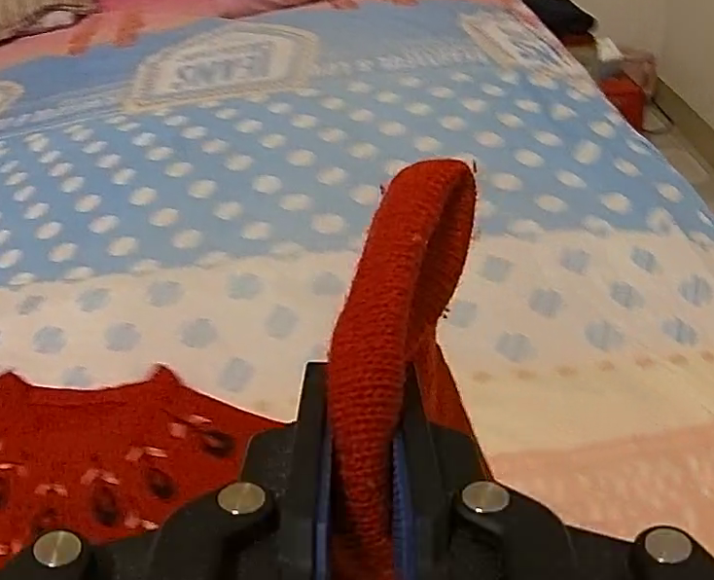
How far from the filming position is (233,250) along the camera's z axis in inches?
22.03

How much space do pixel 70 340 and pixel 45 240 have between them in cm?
18.0

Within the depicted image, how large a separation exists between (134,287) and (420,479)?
491 mm

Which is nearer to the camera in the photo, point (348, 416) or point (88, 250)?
point (348, 416)

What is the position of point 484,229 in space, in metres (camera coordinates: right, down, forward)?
(0.119, -0.055, 0.546)

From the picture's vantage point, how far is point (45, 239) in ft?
1.98

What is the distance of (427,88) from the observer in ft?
2.56

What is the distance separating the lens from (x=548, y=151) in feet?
2.10

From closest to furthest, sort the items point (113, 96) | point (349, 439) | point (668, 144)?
point (349, 439)
point (113, 96)
point (668, 144)

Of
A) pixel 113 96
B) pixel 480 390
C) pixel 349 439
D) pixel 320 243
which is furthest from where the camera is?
pixel 113 96

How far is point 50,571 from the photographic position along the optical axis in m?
0.07

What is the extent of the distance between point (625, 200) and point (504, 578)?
0.57m

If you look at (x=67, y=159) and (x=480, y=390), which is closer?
(x=480, y=390)

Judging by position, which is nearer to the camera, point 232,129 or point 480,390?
point 480,390

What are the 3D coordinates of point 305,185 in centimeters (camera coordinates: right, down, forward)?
(-5.5, -11.1, 62.9)

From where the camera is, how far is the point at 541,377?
1.372ft

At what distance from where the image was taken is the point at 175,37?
104.7 centimetres

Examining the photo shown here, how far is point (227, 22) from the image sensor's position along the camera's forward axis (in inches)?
42.21

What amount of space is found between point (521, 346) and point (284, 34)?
789 millimetres

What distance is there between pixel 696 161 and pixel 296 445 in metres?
1.89

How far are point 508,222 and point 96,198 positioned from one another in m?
0.47

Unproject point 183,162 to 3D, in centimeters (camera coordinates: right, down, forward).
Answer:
(-21.2, -15.3, 69.3)

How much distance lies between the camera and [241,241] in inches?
22.35
